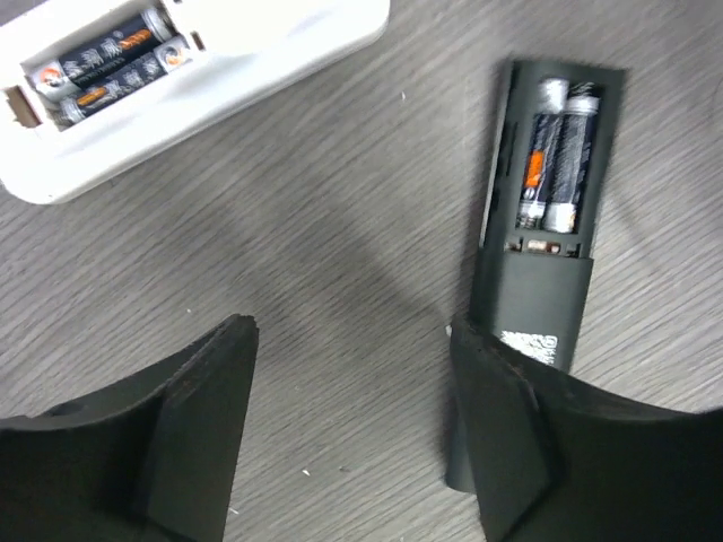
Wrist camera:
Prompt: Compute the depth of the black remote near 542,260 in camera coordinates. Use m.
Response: It's 0.144 metres away.

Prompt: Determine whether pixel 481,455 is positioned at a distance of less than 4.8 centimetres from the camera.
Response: no

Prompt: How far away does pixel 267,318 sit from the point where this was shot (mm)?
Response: Its depth is about 162 millimetres.

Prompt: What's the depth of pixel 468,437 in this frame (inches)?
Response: The depth is 5.1 inches.

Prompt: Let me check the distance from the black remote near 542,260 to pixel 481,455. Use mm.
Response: It's about 65 millimetres.

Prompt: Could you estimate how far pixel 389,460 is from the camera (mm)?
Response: That's 174 millimetres.

